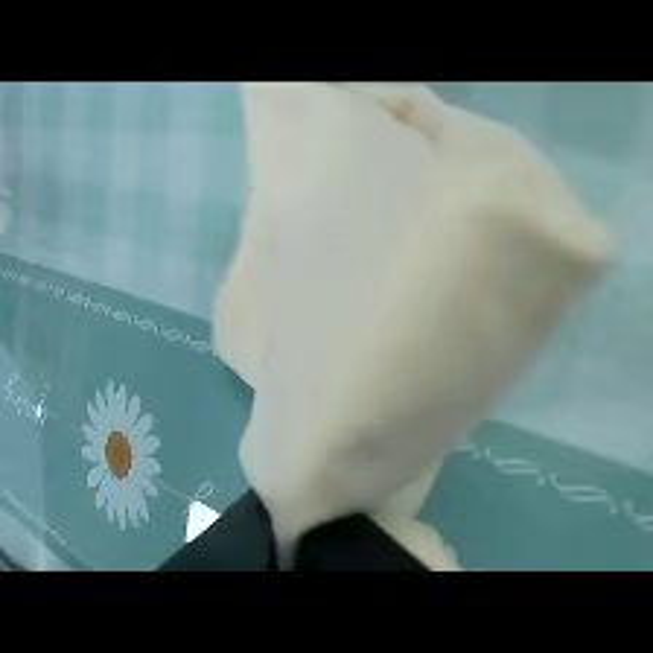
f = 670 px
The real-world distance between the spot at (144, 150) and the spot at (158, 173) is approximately 1.1 in.
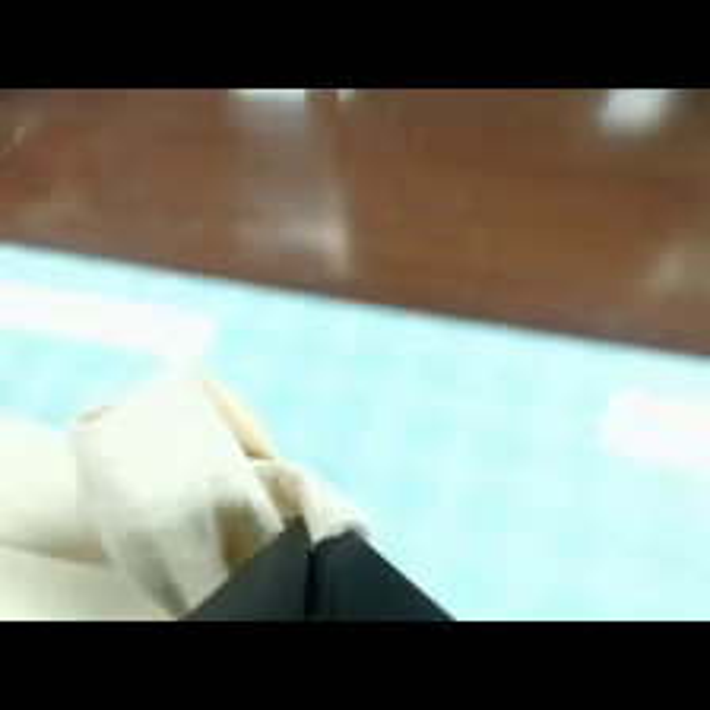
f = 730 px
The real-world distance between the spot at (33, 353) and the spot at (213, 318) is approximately 8.7 in.
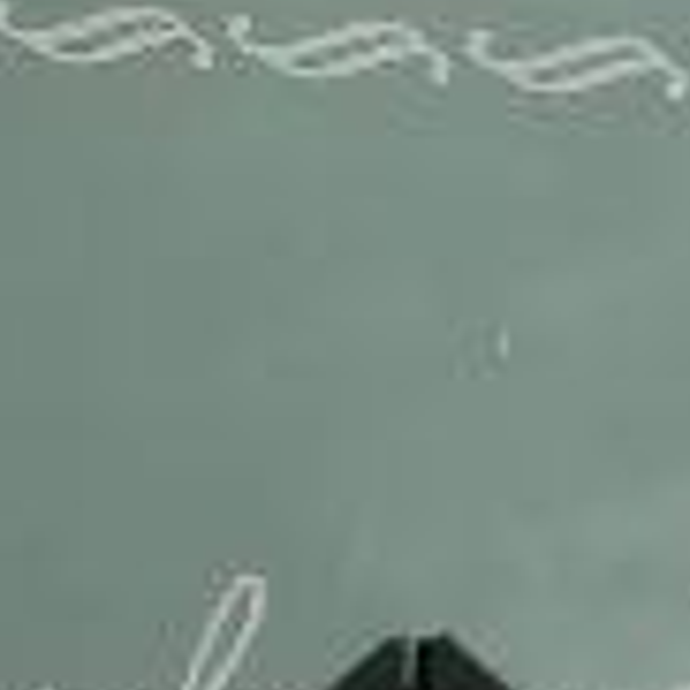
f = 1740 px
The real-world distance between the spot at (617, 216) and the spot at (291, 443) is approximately 2.6 in.
